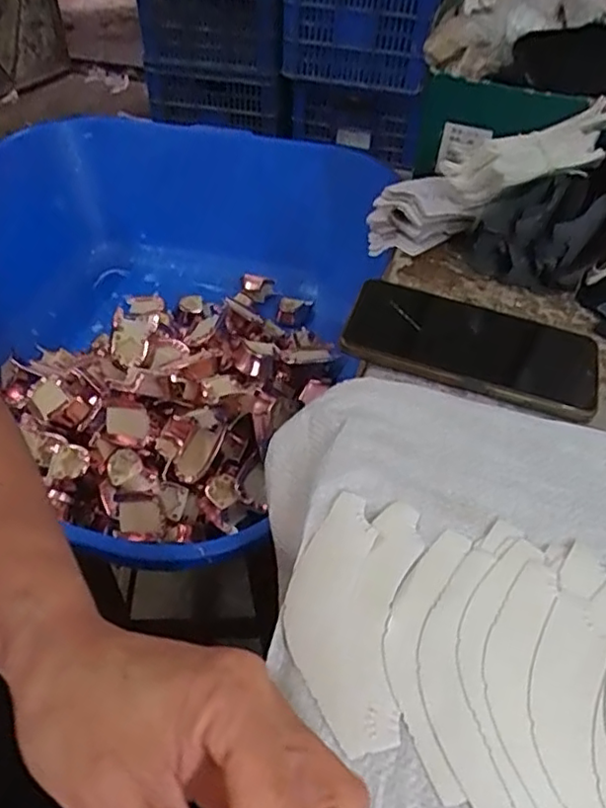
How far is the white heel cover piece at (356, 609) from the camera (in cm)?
29.1
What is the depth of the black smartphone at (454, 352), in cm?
41.4
